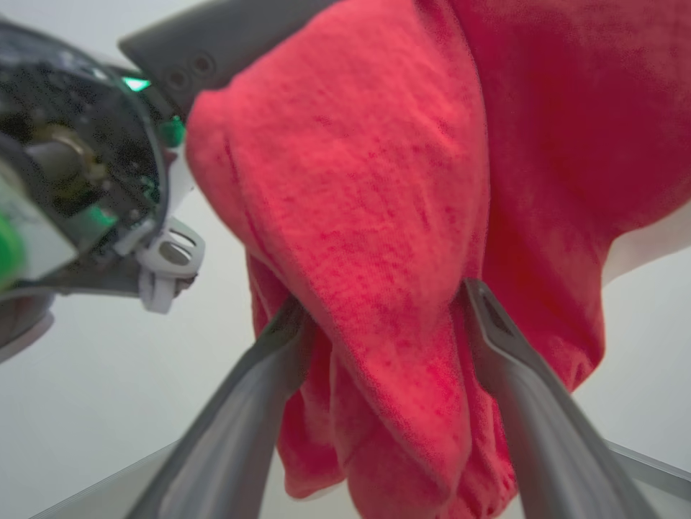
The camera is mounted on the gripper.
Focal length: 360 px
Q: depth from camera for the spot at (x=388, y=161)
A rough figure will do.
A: 83 millimeters
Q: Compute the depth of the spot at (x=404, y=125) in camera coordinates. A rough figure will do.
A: 84 millimeters
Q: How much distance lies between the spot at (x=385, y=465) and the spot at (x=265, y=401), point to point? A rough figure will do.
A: 46 millimeters
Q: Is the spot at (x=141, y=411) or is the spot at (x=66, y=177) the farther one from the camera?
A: the spot at (x=141, y=411)
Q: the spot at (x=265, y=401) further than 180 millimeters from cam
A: no
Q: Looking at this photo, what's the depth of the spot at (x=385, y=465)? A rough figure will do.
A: 98 millimeters
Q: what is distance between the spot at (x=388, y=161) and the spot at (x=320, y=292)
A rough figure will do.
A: 35 millimeters
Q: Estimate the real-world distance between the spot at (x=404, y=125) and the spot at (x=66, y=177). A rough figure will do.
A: 79 millimeters
